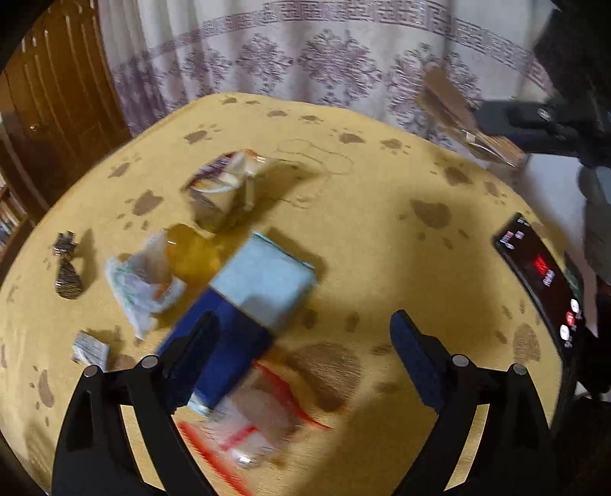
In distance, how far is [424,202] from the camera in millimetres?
199

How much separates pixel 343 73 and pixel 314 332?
1.639 ft

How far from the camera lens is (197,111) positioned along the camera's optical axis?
0.349 metres

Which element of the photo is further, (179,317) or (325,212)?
(325,212)

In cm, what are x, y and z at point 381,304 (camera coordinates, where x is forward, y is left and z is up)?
(14.6, -5.1, -3.6)

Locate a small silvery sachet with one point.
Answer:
[90, 347]

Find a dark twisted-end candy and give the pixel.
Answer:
[69,271]

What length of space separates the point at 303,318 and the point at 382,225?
0.326 ft

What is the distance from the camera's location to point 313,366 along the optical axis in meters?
0.126

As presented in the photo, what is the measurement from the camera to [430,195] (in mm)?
203

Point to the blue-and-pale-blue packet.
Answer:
(244,305)

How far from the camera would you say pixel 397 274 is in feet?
0.520

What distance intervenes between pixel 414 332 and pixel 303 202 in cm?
14.5

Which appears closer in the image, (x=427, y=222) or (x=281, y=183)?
(x=427, y=222)

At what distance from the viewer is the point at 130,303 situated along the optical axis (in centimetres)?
11.5

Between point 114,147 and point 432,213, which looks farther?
point 114,147

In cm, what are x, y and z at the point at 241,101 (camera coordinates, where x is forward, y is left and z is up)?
(36.2, 11.5, 27.4)

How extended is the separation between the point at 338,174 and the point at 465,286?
0.515 feet

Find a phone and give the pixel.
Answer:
(542,279)

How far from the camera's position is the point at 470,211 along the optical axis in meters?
0.188

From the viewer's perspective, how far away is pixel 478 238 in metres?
0.173
